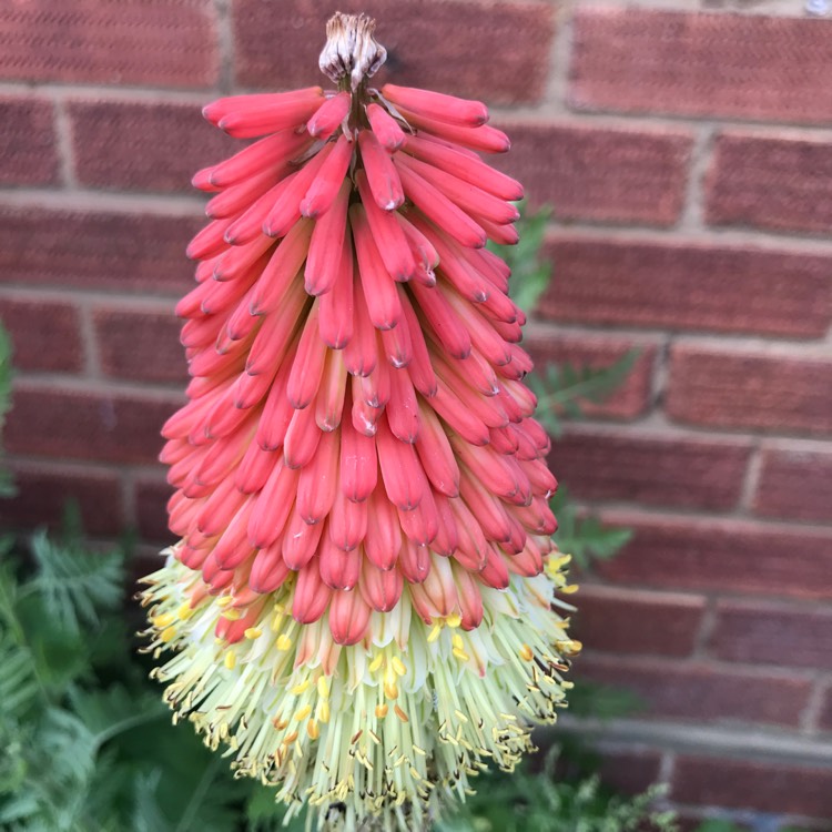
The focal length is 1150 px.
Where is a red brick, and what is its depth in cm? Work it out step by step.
Position in the image: (701, 689)
Endpoints: (575, 671), (803, 707)
Size in pixels = √((803 − 575)² + (707 − 671)²) = 231 px
Real size ≈ 19.5 cm
Distance from the camera = focal length × real size ÷ size in pixels = 1150 × 19.5 ÷ 231 = 97.1 cm
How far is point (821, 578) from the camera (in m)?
0.905
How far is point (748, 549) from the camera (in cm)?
90.3
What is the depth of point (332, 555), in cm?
53.3
